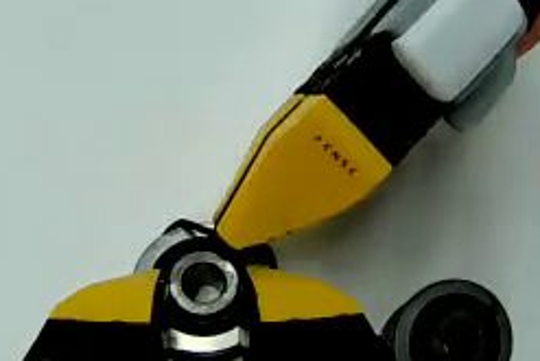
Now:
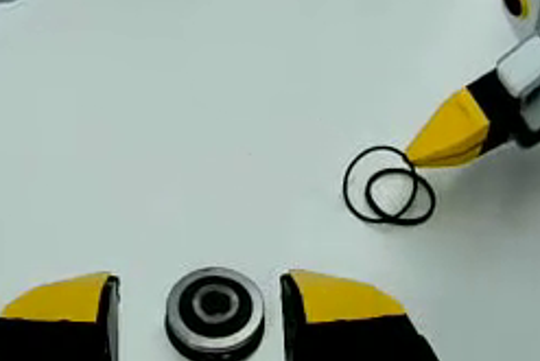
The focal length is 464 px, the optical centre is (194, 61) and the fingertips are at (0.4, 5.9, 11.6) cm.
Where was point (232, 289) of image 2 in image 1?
[218, 275]
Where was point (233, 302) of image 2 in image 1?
[221, 289]
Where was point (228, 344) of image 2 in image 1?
[219, 341]
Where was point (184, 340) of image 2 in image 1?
[175, 341]
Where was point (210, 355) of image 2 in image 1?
[200, 355]
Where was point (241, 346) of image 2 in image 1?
[232, 343]
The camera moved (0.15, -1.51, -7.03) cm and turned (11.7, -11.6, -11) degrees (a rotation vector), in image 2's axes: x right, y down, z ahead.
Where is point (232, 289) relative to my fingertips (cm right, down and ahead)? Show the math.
In image 1: (218, 275)
Lens distortion: too large to triangulate
Depth ≈ 18.3 cm
Right of the camera ≈ 1.7 cm
Down from the camera ≈ 9.9 cm
From the fingertips = (right, down, depth) − fingertips = (1.7, 9.9, 18.3) − (0.4, 5.9, 11.6) = (1.3, 4.0, 6.7) cm
Would closing now pinch that exact spot? no
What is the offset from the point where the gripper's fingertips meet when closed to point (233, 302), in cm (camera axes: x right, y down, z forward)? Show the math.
In image 1: (221, 289)
Lens distortion: too large to triangulate
Depth ≈ 17.6 cm
Right of the camera ≈ 1.7 cm
Down from the camera ≈ 10.1 cm
From the fingertips = (right, down, depth) − fingertips = (1.7, 10.1, 17.6) − (0.4, 5.9, 11.6) = (1.3, 4.2, 6.0) cm
Would closing now pinch that exact spot? no
